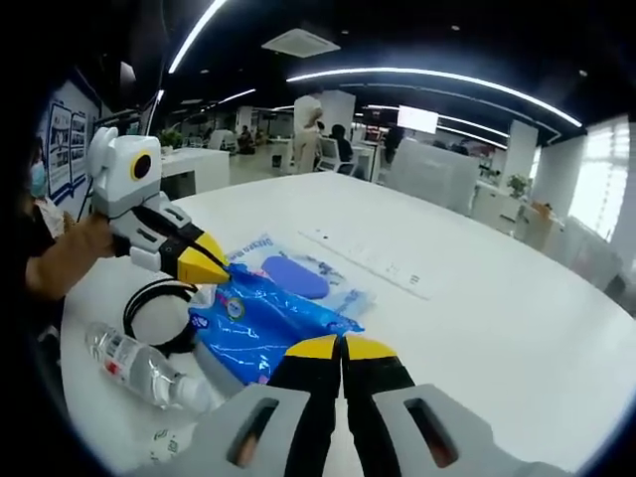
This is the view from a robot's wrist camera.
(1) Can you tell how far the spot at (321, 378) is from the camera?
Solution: 2.6 inches
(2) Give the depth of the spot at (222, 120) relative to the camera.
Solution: 168.8 inches
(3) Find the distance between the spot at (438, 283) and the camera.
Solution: 13.3 inches
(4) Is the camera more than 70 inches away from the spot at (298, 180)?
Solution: no
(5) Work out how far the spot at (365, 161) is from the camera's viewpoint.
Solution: 133.9 inches
